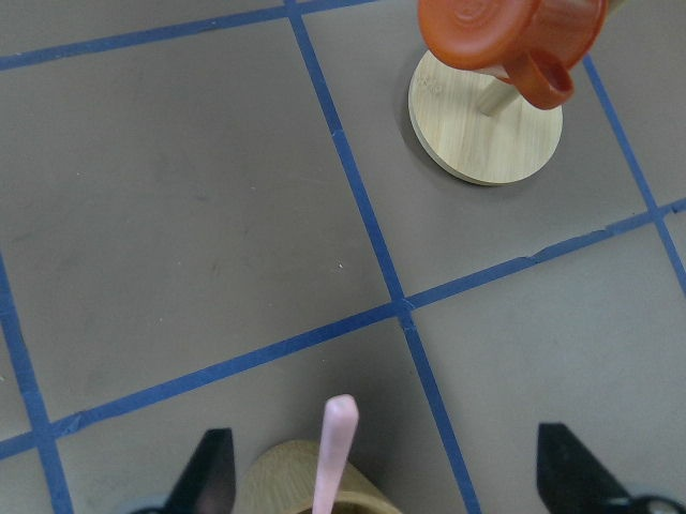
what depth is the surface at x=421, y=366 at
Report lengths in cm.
That's 34.8 centimeters.
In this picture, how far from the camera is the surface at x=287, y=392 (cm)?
The surface at x=287, y=392 sits about 32.6 centimeters away.
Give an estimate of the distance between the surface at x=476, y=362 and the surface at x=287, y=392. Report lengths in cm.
About 13.6 centimeters apart.
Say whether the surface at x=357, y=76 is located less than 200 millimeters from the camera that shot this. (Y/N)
N.
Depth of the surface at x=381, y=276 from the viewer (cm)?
The camera is 35.4 centimeters from the surface at x=381, y=276.
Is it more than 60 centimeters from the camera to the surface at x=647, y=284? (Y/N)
N.
